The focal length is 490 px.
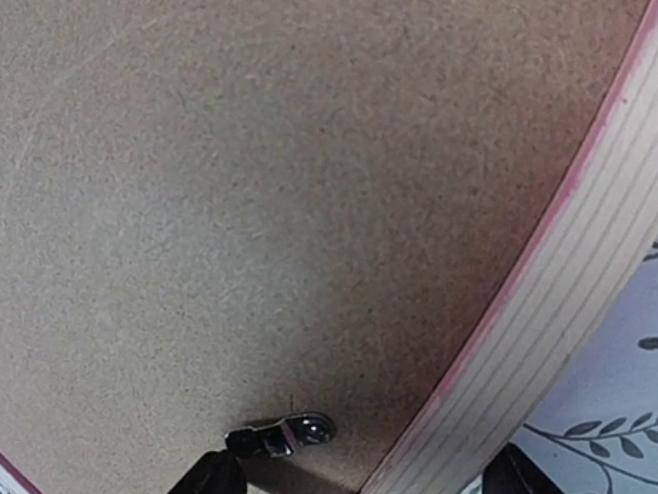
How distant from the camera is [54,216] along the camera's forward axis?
9.9cm

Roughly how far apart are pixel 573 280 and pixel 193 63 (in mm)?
70

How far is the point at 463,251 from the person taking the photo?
7.4 centimetres

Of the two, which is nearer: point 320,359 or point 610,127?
point 610,127

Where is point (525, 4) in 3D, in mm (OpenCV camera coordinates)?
(28, -34, 59)

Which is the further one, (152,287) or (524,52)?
(152,287)

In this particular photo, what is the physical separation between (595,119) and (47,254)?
0.116 metres

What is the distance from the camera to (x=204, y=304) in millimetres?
92

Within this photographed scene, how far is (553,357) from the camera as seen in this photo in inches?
2.58

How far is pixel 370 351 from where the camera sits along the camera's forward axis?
84 millimetres

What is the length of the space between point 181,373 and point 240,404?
0.015 metres

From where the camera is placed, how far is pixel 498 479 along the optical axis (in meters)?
0.087

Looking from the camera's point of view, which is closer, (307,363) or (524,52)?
(524,52)

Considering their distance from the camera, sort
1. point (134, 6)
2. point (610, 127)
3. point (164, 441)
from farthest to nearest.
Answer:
1. point (164, 441)
2. point (134, 6)
3. point (610, 127)

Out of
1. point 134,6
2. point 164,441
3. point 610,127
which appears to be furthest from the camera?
point 164,441

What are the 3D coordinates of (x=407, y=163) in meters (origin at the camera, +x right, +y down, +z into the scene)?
(0.012, -0.013, 0.072)

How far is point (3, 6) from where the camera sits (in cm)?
8.8

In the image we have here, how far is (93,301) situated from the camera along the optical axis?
4.04 inches

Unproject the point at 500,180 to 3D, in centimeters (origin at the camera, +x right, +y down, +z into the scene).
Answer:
(2.5, -1.0, 6.8)

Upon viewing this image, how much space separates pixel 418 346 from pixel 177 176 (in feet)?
0.171

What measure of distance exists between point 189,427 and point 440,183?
0.079 metres

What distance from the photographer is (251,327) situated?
90 mm
